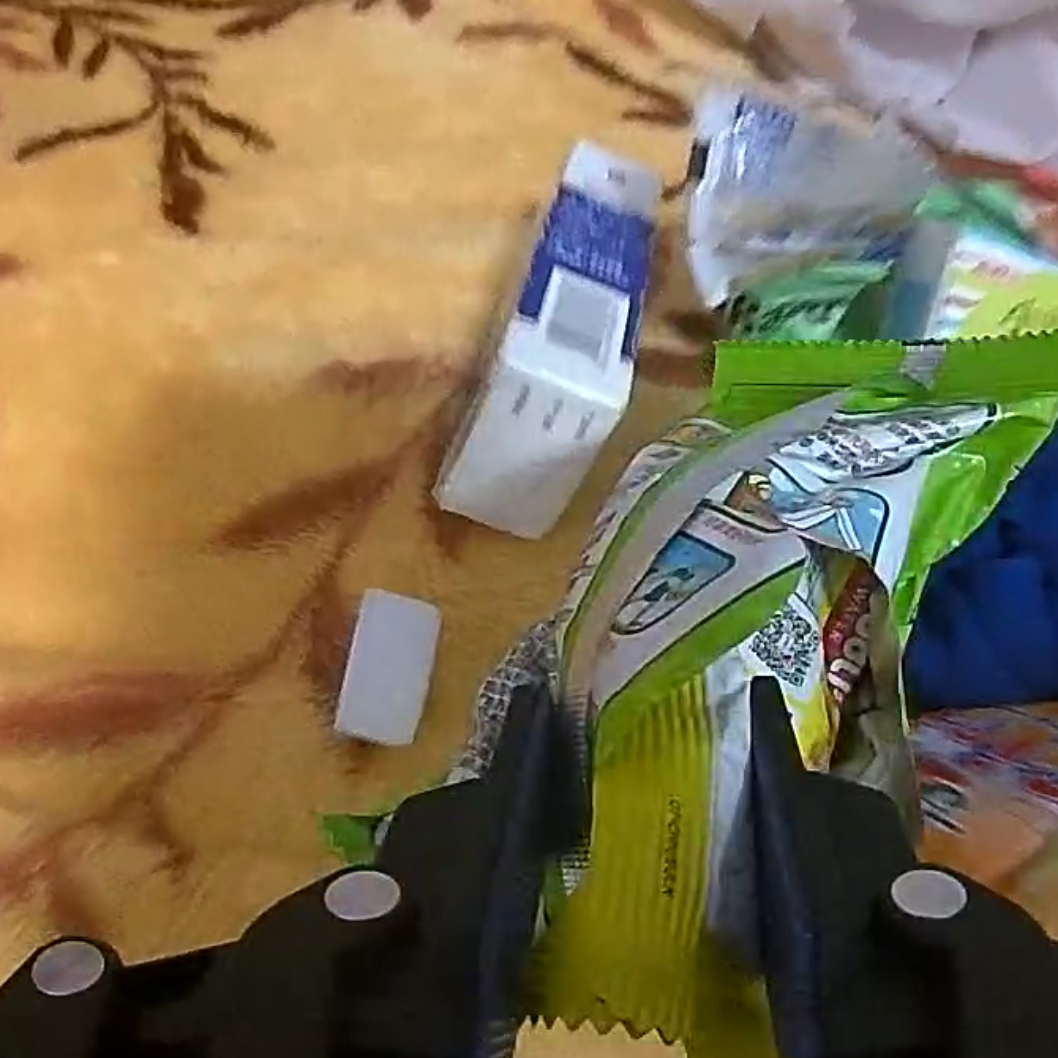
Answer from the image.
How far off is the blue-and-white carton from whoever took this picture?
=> About 8.3 inches.
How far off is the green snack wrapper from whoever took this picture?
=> About 5.3 inches.
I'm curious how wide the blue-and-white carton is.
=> About 1.2 inches.
